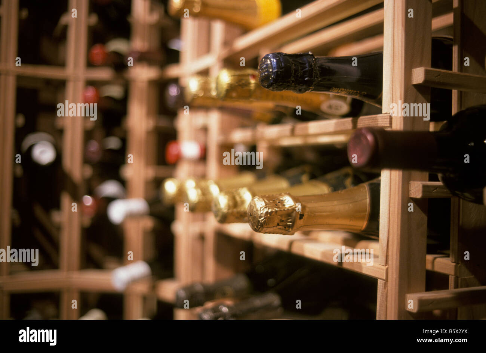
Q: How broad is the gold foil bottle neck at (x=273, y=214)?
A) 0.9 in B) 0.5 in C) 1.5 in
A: C
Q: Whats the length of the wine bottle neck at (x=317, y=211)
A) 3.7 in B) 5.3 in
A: B
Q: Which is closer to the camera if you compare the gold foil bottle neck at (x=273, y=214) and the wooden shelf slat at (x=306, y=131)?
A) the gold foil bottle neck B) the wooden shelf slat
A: A
